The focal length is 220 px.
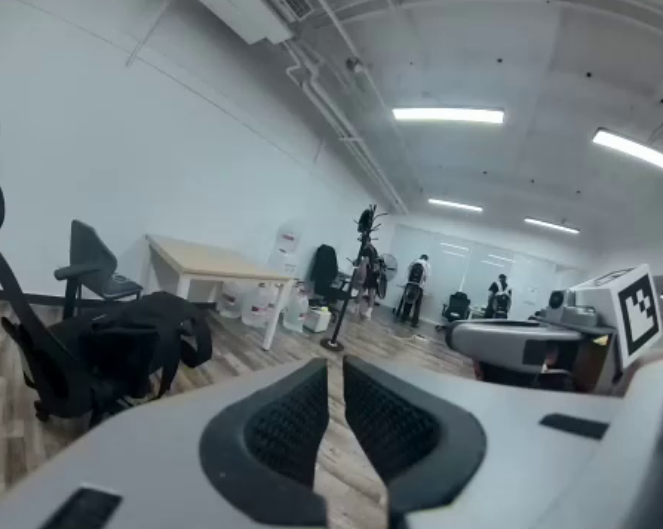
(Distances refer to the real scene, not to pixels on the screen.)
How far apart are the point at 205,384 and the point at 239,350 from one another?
1.913ft

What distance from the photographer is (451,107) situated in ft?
6.04

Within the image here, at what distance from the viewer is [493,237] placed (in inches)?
196.61

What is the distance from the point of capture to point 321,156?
3341mm

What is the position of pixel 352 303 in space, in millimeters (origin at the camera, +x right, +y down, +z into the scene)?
(403, 756, 4348)

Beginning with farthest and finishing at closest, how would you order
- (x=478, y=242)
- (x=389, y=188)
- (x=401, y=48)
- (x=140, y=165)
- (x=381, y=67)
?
(x=478, y=242) → (x=389, y=188) → (x=381, y=67) → (x=401, y=48) → (x=140, y=165)

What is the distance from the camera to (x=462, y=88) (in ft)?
7.32

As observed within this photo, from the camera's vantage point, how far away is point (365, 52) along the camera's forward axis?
214.6 centimetres

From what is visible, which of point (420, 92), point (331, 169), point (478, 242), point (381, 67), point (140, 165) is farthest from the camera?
point (478, 242)

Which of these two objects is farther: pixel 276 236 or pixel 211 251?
pixel 276 236

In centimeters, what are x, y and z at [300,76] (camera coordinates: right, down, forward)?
(-36.3, -217.5, 206.0)

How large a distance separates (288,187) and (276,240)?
774 mm

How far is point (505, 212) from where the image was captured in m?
4.89

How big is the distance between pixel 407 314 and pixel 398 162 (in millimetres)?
3563

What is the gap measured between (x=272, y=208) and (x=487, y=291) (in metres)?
5.20

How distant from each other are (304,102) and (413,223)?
174.14 inches

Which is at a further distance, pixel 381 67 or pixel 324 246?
pixel 324 246

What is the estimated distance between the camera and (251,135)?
2247 millimetres

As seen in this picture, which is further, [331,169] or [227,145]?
[331,169]

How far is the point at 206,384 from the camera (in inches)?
52.36

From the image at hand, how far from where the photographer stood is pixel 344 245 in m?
4.79

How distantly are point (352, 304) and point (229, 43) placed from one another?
173.22 inches

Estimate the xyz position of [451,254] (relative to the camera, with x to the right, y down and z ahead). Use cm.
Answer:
(311.7, -22.6, 541.9)
